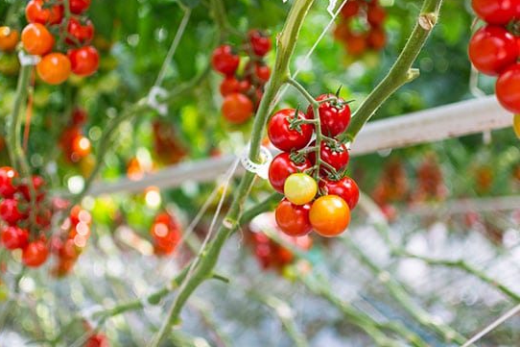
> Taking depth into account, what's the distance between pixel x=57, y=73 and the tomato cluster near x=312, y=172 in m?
The tomato cluster near x=312, y=172 lies at a distance from pixel x=57, y=73 of about 0.275m.
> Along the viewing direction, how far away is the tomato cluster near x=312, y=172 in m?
The tomato cluster near x=312, y=172 lies at roughly 0.583m from the camera.
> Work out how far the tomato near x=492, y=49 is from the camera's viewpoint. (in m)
The distance between the camera and the tomato near x=492, y=49 comes out to 0.519m.
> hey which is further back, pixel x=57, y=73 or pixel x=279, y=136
Between pixel x=57, y=73 and pixel x=279, y=136, the object deeper in the scene is pixel x=57, y=73.
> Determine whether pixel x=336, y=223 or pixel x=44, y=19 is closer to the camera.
Weighing pixel x=336, y=223 against pixel x=44, y=19 for camera distance, the nearer is pixel x=336, y=223.
